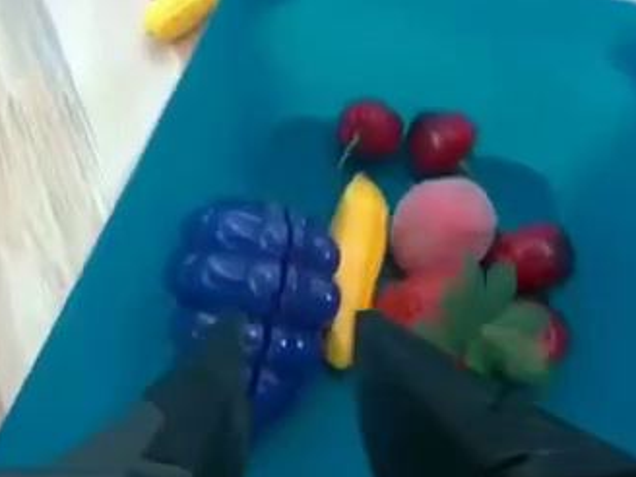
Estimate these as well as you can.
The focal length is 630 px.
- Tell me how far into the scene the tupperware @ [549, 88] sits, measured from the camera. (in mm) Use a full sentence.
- The distance between the lens and the tupperware @ [549, 88] is 206 millimeters.
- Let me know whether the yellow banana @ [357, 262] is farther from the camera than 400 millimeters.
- no
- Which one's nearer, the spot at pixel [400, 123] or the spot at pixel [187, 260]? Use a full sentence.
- Of the spot at pixel [400, 123] and the spot at pixel [187, 260], the shallower in depth is the spot at pixel [187, 260].
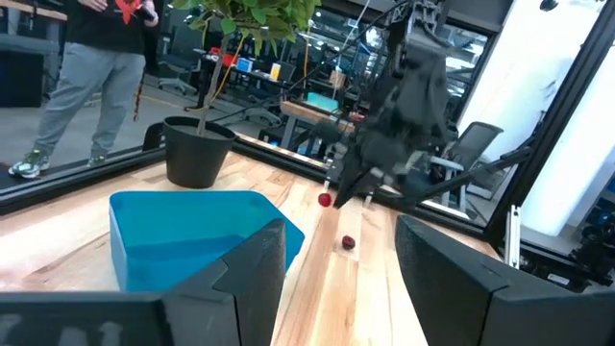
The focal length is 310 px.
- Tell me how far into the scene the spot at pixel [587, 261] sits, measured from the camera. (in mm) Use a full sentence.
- The distance between the lens and the spot at pixel [587, 261] is 756 millimeters.
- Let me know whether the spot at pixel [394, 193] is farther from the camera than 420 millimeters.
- yes
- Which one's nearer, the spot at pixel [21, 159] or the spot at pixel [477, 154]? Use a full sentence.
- Of the spot at pixel [21, 159] and the spot at pixel [477, 154], the shallower in depth is the spot at pixel [21, 159].
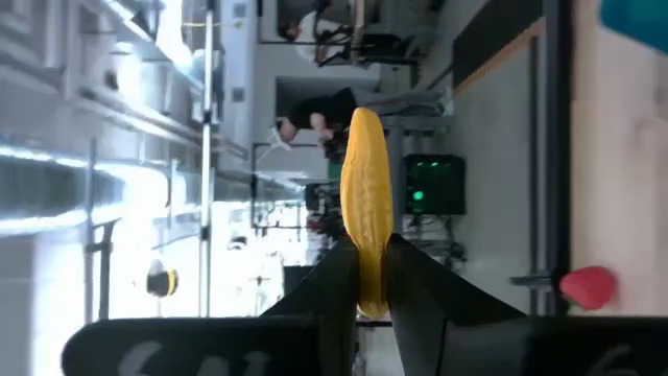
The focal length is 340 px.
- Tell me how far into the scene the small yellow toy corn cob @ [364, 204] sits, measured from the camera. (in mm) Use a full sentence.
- The distance between the lens and the small yellow toy corn cob @ [364, 204] is 101 millimeters.
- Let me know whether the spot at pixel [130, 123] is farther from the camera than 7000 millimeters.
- no
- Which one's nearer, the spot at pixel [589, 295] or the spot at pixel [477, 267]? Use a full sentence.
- Of the spot at pixel [589, 295] and the spot at pixel [477, 267], the shallower in depth is the spot at pixel [589, 295].
